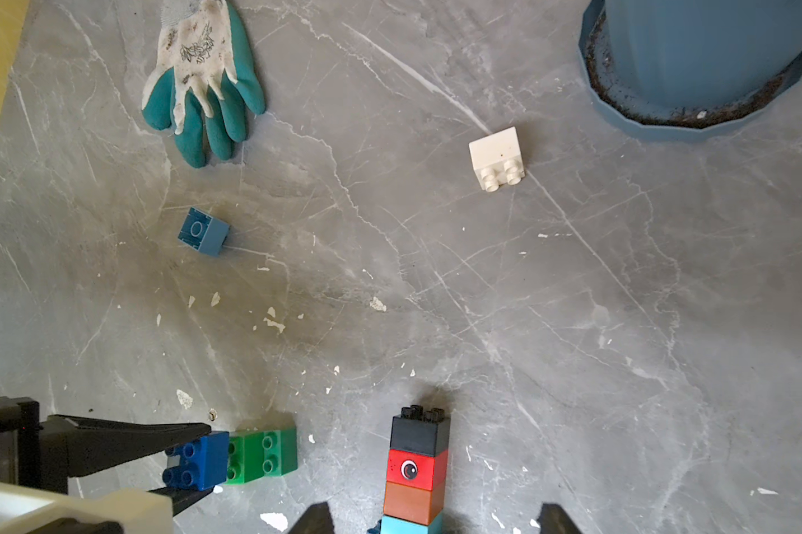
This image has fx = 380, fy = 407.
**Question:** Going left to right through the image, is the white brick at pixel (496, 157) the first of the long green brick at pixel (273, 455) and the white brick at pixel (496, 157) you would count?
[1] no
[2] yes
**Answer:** 1

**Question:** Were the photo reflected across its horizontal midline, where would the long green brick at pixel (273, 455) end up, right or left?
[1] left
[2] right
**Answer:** 1

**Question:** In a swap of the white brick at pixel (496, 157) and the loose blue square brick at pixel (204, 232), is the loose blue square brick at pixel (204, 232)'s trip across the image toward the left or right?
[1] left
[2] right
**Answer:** 2

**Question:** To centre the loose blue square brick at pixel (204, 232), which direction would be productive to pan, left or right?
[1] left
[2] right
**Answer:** 1

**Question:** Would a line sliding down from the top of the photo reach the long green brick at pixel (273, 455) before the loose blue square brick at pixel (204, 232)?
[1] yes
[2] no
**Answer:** 2

